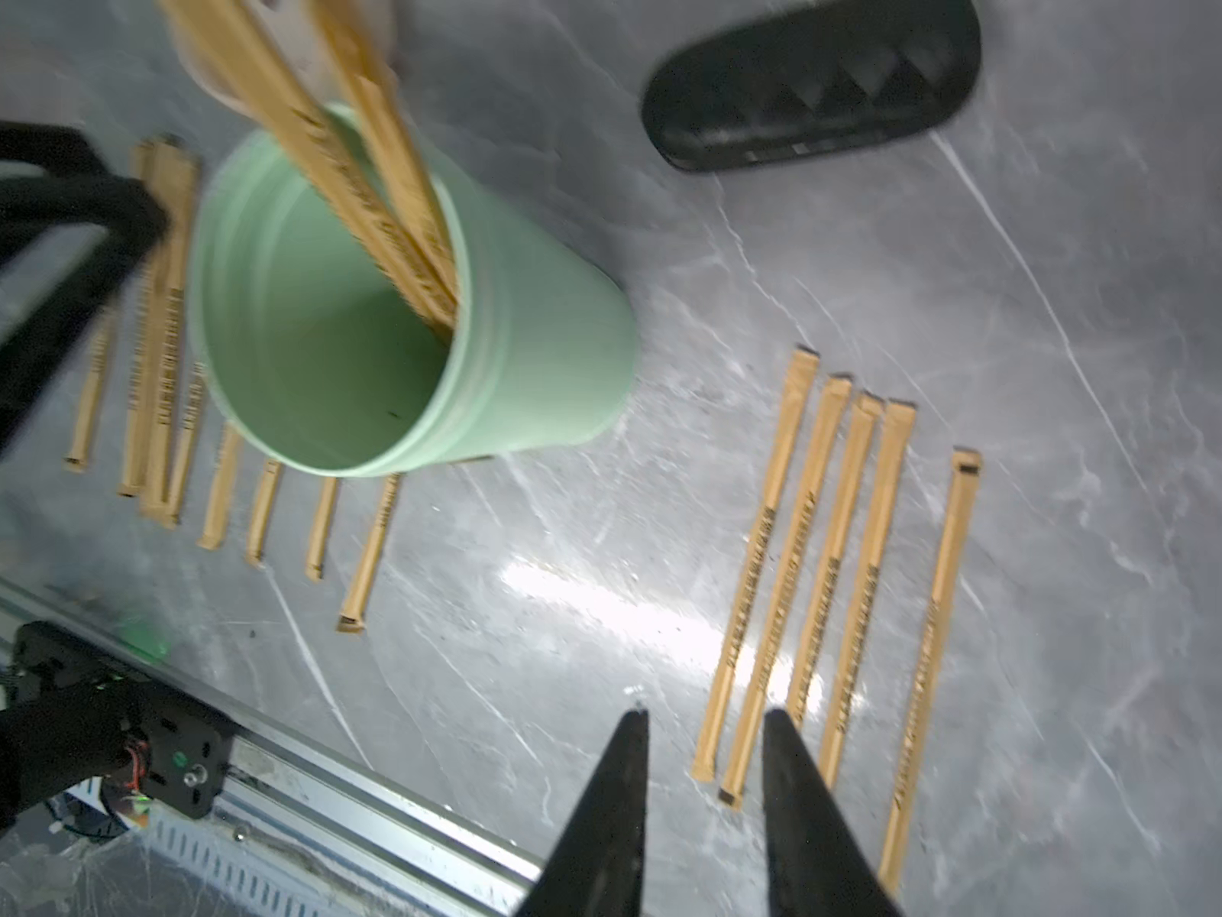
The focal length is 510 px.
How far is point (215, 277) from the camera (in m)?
0.172
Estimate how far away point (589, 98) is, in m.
0.299
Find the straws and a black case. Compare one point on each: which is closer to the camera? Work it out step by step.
Straws: pixel (868, 572), depth ≈ 28.1 cm
Black case: pixel (804, 79), depth ≈ 24.1 cm
Compare the depths: 24.1 < 28.1
Closer to the camera: black case
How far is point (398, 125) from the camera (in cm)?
13.3
